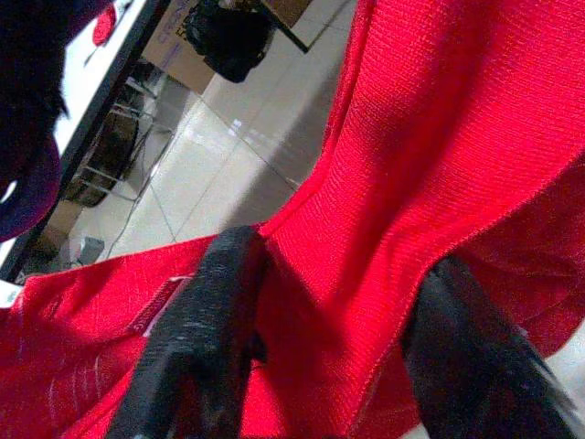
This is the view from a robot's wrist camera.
Which has the lower depth value, the spot at pixel (356, 176) or the spot at pixel (495, 401)?
The spot at pixel (495, 401).

Which has the lower depth value, the spot at pixel (327, 229) or the spot at pixel (492, 49)?
The spot at pixel (492, 49).

How far from the camera would you say the spot at pixel (353, 389) is? A rough figure will do. Spell it out.
Eight centimetres.

what depth is the spot at pixel (475, 173) at
A rough figure will do. Spell it out.
Eight centimetres.

Can you tell how far the spot at pixel (441, 308) is from the camera? A rough figure will do. Spell it out.
Seven centimetres.

